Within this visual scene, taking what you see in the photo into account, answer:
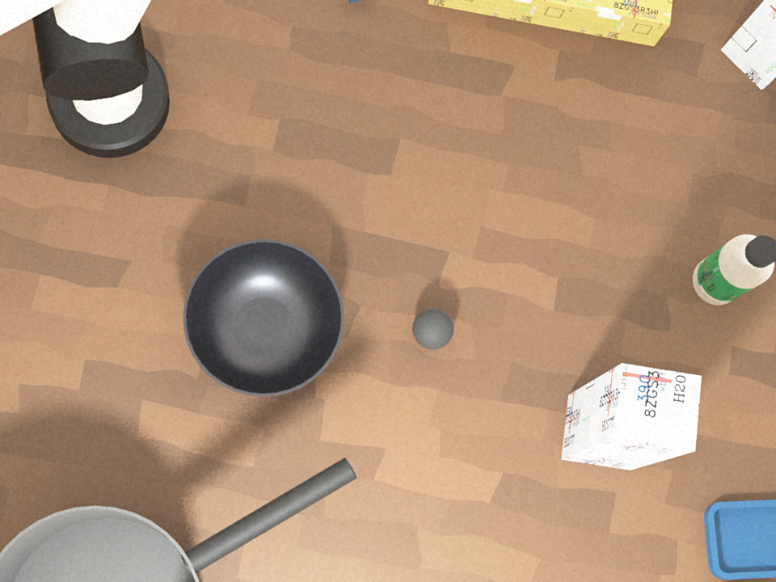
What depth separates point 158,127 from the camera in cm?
133.9

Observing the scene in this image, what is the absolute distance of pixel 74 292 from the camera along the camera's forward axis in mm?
1313

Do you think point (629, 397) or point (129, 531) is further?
point (129, 531)

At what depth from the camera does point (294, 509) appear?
115.7cm

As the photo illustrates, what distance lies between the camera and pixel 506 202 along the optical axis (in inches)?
54.34

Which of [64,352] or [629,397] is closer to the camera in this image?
[629,397]

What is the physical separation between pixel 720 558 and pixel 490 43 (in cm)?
60.1

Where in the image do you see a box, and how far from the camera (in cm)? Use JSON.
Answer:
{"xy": [632, 417], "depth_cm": 113.3}

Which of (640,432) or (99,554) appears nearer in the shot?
(640,432)

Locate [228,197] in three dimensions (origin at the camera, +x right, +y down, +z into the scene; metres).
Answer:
(-0.168, -0.098, 1.351)

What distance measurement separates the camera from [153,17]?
138.6cm

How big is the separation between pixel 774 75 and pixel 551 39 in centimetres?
24.5

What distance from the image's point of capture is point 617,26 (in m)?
1.40

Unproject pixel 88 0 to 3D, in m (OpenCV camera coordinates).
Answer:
(-0.249, -0.241, 1.067)

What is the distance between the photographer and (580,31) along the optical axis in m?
1.43

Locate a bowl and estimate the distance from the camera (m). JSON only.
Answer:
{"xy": [263, 318], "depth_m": 1.322}

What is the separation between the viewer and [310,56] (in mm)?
1394

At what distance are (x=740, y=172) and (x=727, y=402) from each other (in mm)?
256

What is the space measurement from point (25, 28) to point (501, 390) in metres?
0.63
